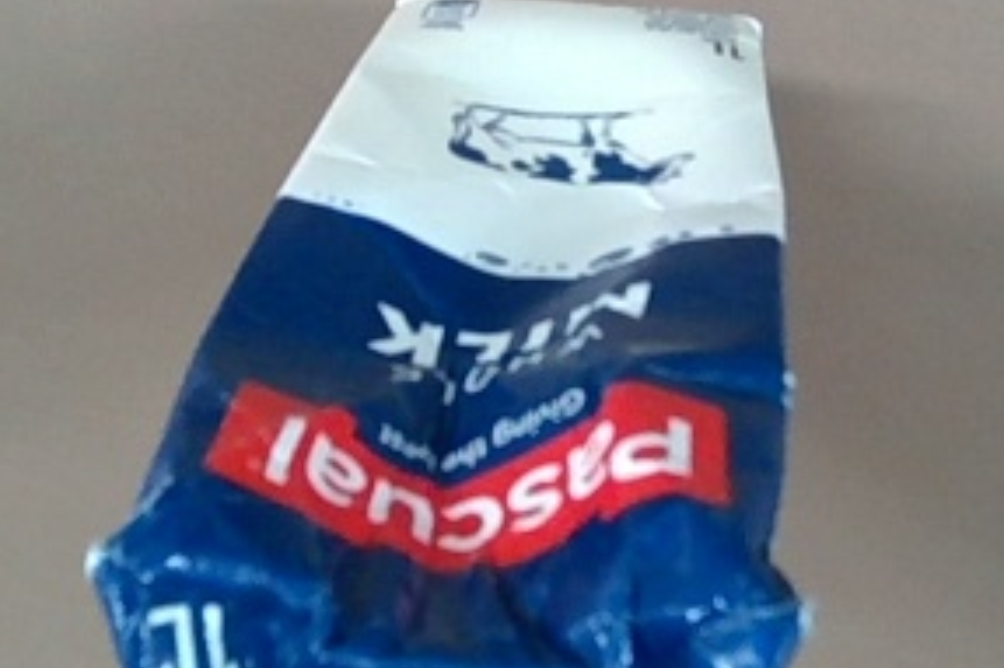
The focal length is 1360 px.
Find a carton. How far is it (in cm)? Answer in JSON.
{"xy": [488, 421], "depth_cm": 13.1}
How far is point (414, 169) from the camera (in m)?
0.175
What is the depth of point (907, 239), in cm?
39.8
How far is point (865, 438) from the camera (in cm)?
41.5
